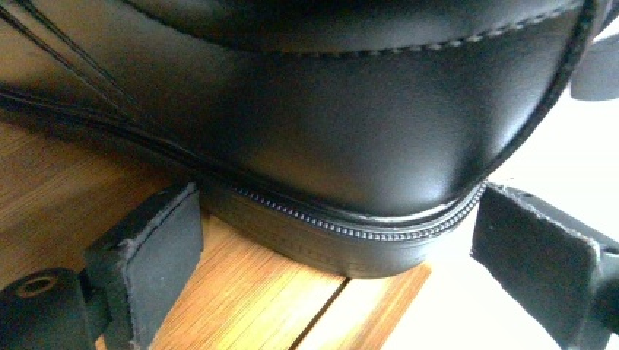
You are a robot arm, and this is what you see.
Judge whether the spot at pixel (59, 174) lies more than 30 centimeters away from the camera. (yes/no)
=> No.
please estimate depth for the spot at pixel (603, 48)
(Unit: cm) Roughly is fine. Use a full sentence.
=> The z-distance from the camera to the spot at pixel (603, 48) is 11 centimeters.
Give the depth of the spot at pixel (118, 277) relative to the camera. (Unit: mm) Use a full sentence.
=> The distance from the camera to the spot at pixel (118, 277) is 58 millimeters.
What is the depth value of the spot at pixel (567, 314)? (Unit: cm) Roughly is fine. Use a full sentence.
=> The spot at pixel (567, 314) has a depth from the camera of 6 centimeters.
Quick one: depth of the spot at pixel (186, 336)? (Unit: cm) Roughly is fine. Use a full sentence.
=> The distance from the camera to the spot at pixel (186, 336) is 10 centimeters.
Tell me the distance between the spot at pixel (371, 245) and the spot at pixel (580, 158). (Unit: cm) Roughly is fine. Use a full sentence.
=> The real-world distance between the spot at pixel (371, 245) and the spot at pixel (580, 158) is approximately 13 centimeters.
